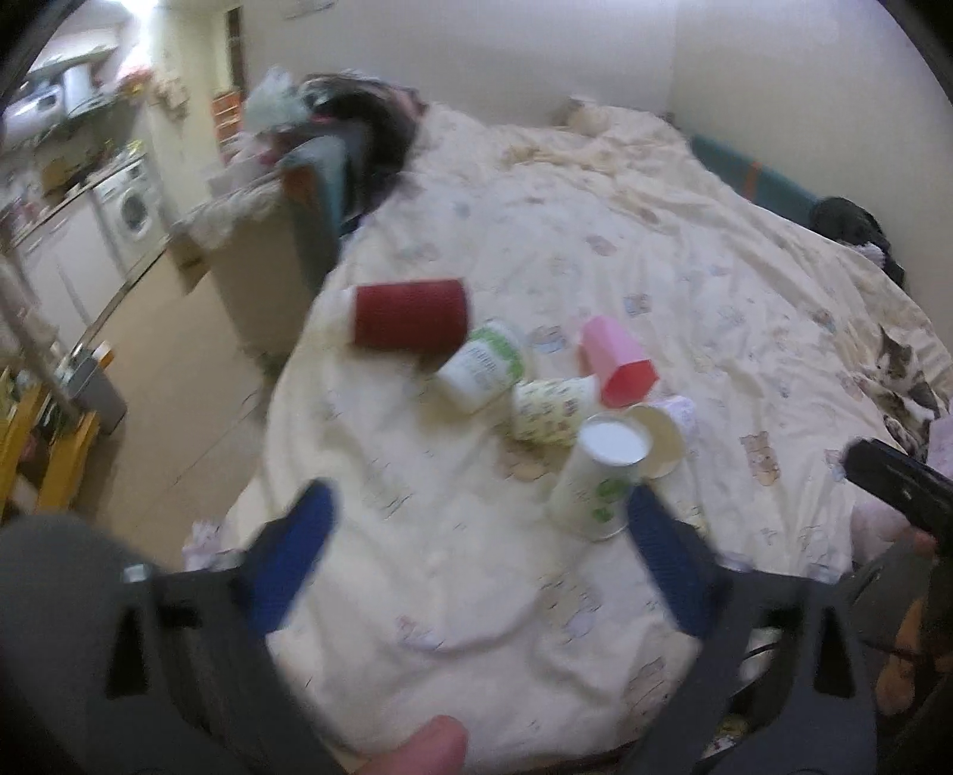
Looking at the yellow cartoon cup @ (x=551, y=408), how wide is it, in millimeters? 75
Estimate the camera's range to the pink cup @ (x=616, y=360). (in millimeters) 347
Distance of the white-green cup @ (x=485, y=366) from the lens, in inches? 13.3
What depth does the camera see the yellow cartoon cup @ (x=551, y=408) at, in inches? 12.1
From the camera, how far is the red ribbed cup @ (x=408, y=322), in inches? 13.9
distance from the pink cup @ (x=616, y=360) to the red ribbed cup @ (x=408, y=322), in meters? 0.209
